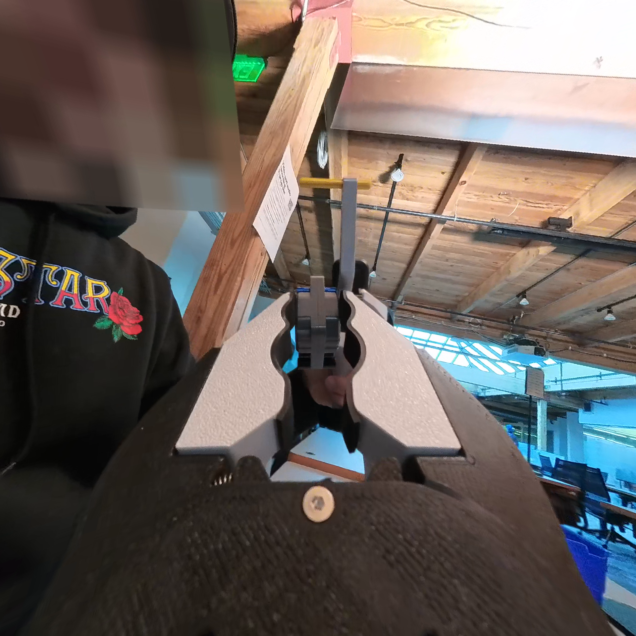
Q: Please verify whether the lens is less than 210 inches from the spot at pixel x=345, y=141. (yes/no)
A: Yes.
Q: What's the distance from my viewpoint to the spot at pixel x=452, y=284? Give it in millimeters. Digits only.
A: 4809
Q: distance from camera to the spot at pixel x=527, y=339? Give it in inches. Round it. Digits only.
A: 196
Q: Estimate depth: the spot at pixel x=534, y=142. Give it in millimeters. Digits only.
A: 1347
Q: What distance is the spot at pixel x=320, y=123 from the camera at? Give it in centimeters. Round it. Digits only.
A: 257
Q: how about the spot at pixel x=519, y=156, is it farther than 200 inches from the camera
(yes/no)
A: No.
